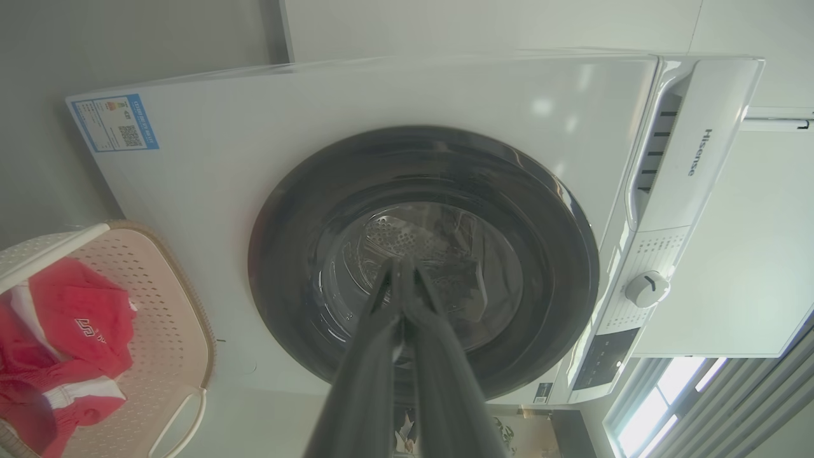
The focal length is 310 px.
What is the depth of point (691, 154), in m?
0.362
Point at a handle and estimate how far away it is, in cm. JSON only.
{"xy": [193, 390], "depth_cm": 46.2}
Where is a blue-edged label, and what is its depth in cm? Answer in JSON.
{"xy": [111, 116], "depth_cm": 37.7}
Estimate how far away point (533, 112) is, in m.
0.332
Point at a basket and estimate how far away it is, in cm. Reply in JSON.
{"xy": [117, 247], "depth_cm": 38.6}
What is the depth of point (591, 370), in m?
0.559
